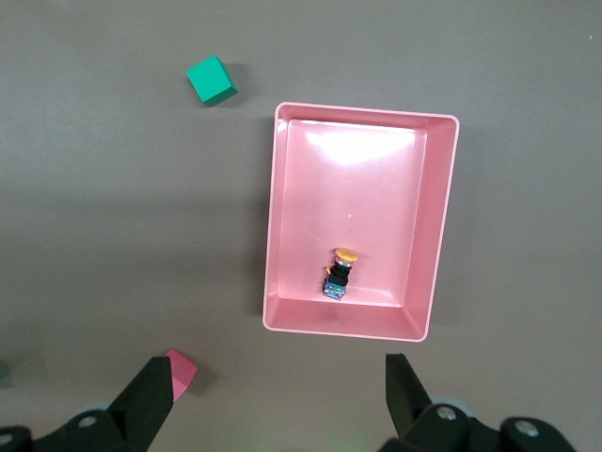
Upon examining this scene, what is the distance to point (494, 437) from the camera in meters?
0.10

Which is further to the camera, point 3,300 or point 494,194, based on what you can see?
point 3,300

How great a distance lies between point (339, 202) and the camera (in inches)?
23.36

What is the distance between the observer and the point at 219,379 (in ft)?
2.18

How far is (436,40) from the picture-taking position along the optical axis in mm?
540

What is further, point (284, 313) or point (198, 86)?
point (284, 313)

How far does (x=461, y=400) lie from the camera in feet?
2.16

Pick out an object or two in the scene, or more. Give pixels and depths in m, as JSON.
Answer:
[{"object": "button", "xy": [340, 274], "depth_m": 0.588}, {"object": "bin", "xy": [440, 217], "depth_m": 0.494}]

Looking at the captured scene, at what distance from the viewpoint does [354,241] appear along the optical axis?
0.60 metres

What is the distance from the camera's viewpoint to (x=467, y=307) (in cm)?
62.2

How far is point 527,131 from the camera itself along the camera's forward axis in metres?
0.56

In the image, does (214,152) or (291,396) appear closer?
(214,152)

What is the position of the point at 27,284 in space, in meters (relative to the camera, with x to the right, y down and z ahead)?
(-0.489, 0.102, 0.640)

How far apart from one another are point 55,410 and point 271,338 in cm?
44.6

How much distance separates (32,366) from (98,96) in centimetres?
51.1

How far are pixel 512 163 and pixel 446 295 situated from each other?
0.24 meters

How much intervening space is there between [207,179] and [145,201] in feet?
0.37

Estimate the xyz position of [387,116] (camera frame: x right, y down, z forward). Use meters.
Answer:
(0.118, -0.156, 0.509)
